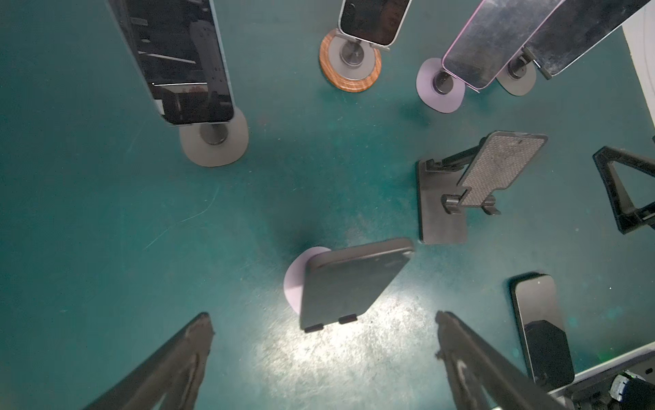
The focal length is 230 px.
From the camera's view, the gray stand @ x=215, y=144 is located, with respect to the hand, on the left.
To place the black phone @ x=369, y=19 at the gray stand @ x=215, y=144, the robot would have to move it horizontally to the left in the image.
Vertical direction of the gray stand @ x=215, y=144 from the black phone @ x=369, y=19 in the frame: down
